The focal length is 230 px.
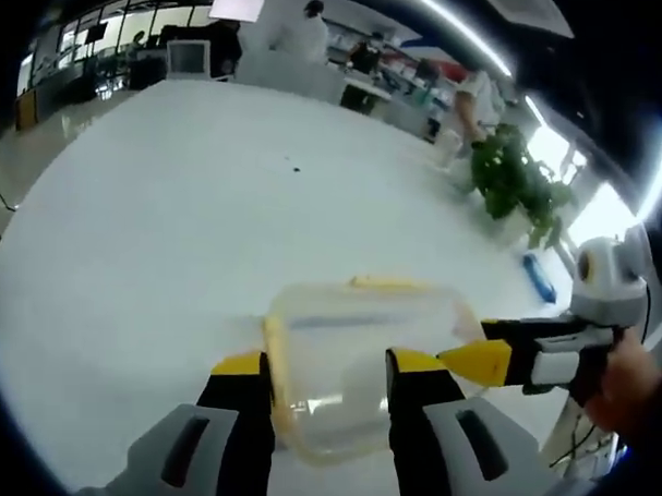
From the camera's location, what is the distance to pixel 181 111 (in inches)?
14.61

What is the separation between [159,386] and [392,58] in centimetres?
536.4

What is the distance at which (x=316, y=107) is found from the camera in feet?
2.214

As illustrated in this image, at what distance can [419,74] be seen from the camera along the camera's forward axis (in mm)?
3139

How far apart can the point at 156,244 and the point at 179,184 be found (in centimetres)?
9.9

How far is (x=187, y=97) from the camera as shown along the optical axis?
437 millimetres

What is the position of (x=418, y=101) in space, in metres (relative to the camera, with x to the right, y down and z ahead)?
(1.612, -2.688, 3.423)

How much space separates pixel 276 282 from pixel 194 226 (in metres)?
0.108

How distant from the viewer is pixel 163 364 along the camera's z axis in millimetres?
122

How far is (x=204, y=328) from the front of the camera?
0.156m

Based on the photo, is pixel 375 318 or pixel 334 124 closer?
pixel 375 318

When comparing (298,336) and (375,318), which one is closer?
(298,336)

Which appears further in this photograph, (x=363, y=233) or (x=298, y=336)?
(x=363, y=233)

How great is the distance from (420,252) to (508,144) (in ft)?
1.442

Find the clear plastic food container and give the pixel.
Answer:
(361, 360)

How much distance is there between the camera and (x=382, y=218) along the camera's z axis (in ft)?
1.141

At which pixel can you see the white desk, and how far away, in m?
[182, 234], 0.201 m

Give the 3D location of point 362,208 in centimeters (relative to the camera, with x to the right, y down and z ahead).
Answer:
(4.8, -5.9, 34.4)

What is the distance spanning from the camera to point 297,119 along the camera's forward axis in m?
0.523
